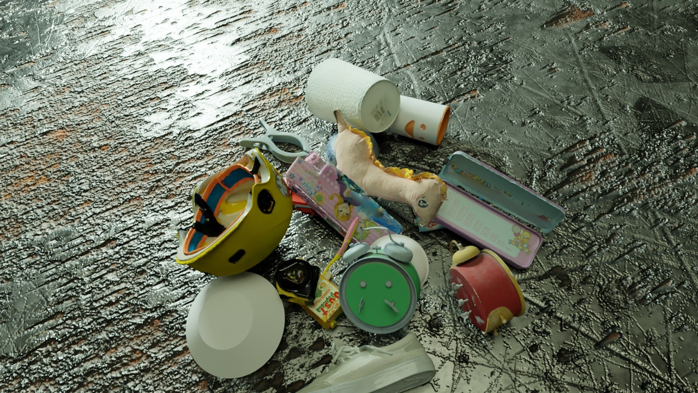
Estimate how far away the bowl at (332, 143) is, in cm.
103.3
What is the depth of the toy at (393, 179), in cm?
90.5
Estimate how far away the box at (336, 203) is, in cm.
88.9
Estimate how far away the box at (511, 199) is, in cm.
87.5
